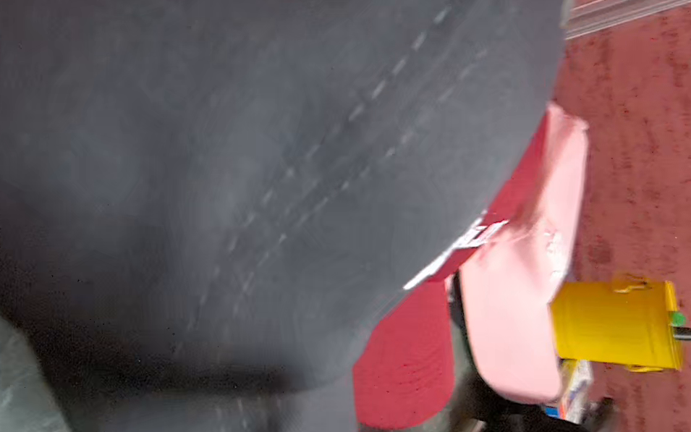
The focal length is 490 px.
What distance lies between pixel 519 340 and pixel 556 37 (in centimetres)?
41.6

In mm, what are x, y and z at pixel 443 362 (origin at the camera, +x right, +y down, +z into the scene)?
(56, 84, 322)

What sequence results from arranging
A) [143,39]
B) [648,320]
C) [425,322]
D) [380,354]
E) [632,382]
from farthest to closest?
[632,382] > [648,320] > [425,322] > [380,354] > [143,39]

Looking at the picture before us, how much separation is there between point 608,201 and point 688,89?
6.86 inches

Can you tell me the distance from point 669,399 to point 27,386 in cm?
87.4

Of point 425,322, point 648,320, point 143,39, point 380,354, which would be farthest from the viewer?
point 648,320

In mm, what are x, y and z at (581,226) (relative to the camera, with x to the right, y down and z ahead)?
(357, 13, 855)

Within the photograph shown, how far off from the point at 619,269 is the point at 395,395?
65.5cm

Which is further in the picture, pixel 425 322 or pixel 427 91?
pixel 425 322

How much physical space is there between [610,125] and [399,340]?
686mm

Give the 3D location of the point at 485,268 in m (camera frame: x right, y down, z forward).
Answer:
(0.107, 0.039, 0.423)

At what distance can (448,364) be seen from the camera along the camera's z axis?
331 millimetres

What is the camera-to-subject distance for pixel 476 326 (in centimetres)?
42.8

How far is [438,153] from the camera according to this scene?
0.064 metres

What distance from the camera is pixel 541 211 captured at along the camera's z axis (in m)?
0.398

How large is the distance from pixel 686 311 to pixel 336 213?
34.14 inches

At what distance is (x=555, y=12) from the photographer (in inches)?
2.72

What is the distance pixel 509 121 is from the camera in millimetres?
69

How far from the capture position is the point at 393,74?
5.8cm

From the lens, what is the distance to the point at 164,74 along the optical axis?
5.2cm

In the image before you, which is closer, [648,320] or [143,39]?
[143,39]

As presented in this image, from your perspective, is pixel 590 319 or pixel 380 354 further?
pixel 590 319

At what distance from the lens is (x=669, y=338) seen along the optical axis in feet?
2.005
